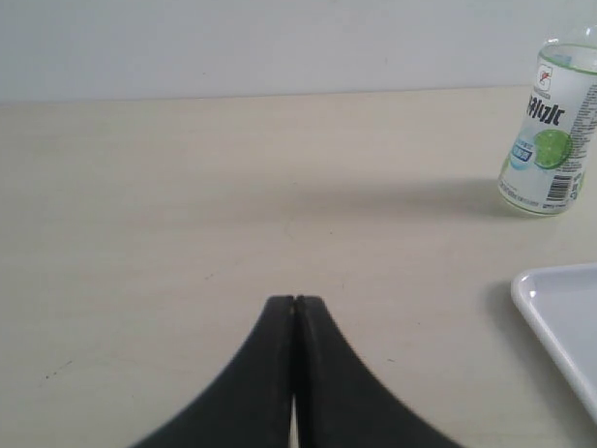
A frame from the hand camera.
* **closer to camera (pixel (543, 283) vs pixel (92, 70)):** pixel (543, 283)
* **which farther pixel (498, 409) or pixel (194, 146):** pixel (194, 146)
* **bottle pixel:** (552, 139)
